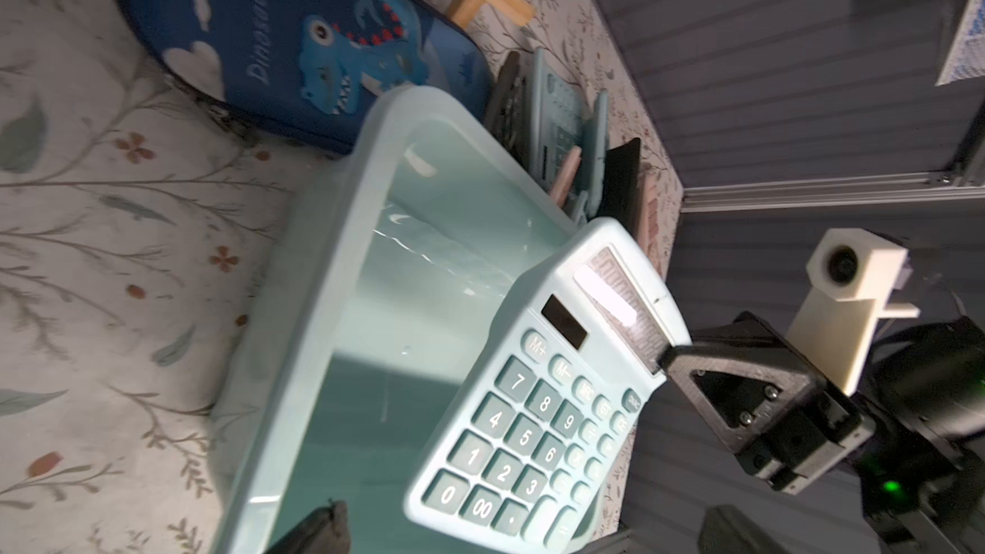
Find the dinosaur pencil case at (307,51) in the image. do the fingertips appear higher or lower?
lower
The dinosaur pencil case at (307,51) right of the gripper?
no
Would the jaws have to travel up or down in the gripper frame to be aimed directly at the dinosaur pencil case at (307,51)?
up
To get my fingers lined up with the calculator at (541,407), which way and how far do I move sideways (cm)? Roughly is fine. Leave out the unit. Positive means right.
1
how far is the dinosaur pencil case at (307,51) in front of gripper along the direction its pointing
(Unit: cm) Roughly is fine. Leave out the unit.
19
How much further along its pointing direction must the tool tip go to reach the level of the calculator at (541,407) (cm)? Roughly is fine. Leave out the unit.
7
